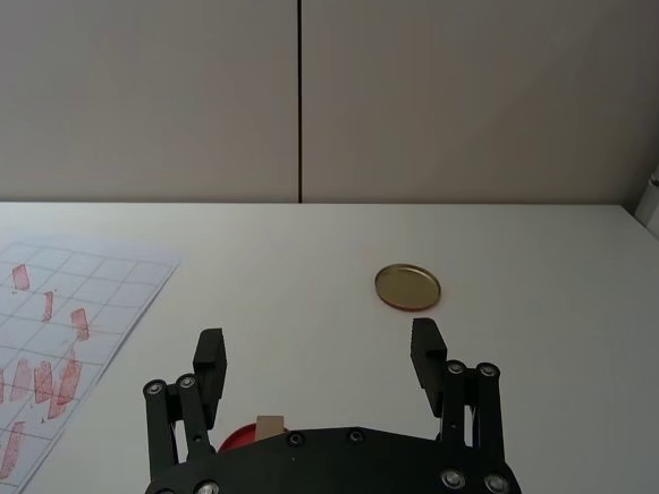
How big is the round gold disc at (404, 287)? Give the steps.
Actual span ~ 6.5 cm
Edge pixels: (376, 287), (440, 287)
Apparent span = 440 - 376 = 64 px
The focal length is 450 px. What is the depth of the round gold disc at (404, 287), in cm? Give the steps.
Distance = focal length * actual span / apparent span = 450 * 6.5 / 64 = 45.7 cm
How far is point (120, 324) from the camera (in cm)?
41.1
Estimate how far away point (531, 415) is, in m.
0.342
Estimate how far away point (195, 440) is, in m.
0.134
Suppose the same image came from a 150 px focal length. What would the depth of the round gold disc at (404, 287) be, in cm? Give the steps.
Distance = focal length * actual span / apparent span = 150 * 6.5 / 64 = 15.2 cm
